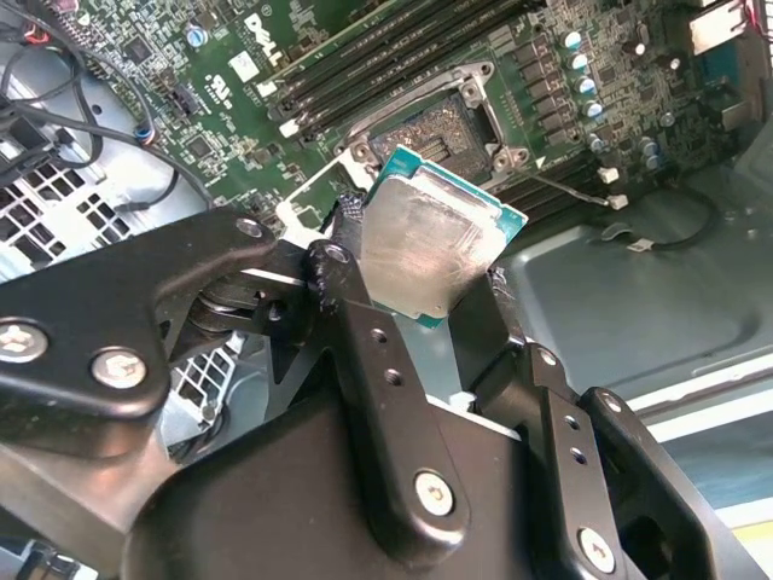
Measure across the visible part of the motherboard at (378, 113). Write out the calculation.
True size ≈ 32.7 cm
Edges: (155, 113), (747, 113)
Apparent size = 747 - 155 = 592 px
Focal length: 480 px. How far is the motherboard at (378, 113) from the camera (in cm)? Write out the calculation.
Distance from the camera = focal length × true size / apparent size = 480 × 32.7 / 592 = 26.5 cm
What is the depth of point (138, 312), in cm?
6.9
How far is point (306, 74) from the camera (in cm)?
26.0
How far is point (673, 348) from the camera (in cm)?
22.3
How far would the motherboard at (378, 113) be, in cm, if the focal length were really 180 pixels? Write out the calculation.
Distance from the camera = focal length × true size / apparent size = 180 × 32.7 / 592 = 9.9 cm
